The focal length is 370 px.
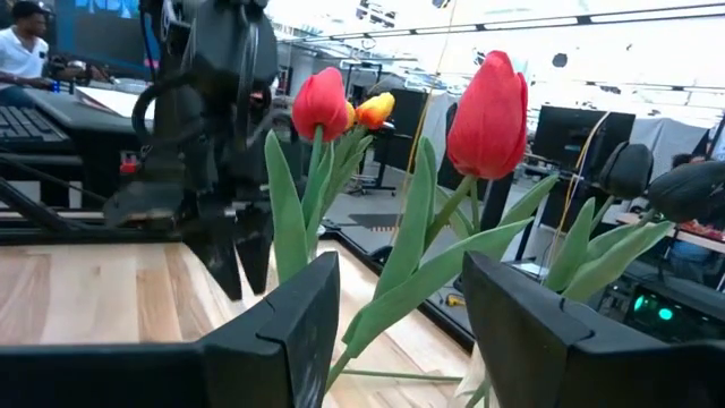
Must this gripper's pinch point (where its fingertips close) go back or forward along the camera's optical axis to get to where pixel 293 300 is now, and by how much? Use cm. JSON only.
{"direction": "back", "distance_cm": 3.7}

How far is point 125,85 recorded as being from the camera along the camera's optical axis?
1.226m

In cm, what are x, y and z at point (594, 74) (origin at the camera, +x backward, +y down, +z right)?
(-402.4, -145.6, 250.8)

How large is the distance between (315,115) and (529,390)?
16.4 cm

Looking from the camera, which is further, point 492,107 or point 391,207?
point 391,207

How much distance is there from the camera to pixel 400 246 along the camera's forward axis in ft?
0.510

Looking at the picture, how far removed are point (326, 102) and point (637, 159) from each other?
0.243 meters

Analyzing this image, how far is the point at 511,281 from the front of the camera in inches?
3.24

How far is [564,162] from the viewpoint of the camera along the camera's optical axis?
10.032 feet

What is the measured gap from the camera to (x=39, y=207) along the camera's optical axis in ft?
1.813

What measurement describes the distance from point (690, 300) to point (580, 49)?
9.654ft

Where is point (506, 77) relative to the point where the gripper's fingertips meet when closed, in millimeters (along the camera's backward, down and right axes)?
(-27, -66, 41)

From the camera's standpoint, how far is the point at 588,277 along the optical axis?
269mm

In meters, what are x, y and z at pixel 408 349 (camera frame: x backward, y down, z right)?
(-0.510, 0.200, 0.057)

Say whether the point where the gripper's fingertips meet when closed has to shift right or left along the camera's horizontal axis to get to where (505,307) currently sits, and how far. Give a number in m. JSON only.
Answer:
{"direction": "right", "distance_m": 0.019}

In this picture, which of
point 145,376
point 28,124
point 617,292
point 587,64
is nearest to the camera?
point 145,376

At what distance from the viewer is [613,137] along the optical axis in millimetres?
2673

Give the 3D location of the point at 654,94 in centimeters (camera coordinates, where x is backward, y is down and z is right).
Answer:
(-380.9, -116.6, 300.9)

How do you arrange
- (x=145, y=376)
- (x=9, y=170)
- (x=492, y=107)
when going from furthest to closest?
(x=9, y=170)
(x=492, y=107)
(x=145, y=376)

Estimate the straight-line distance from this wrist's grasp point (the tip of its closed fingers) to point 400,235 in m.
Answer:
0.046

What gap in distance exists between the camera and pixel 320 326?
78 millimetres

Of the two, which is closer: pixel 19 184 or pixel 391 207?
pixel 19 184

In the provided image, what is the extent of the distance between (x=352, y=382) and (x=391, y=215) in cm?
392.5

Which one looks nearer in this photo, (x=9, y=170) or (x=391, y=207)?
(x=9, y=170)

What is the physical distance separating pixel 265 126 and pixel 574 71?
4.750 meters

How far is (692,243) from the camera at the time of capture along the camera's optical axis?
97.87 inches

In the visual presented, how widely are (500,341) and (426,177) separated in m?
0.078
